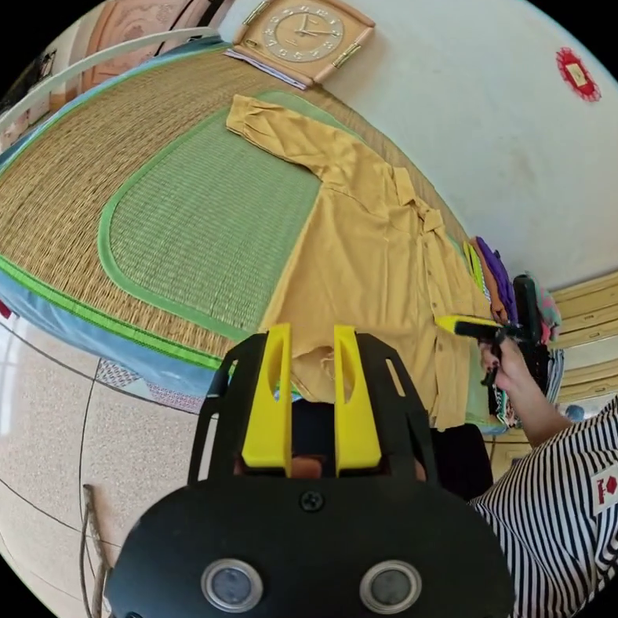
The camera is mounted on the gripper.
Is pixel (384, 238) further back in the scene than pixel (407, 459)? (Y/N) Y
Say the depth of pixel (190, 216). It's roughly 0.231 meters from the lens.
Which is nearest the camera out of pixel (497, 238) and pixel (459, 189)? The closer one is pixel (459, 189).
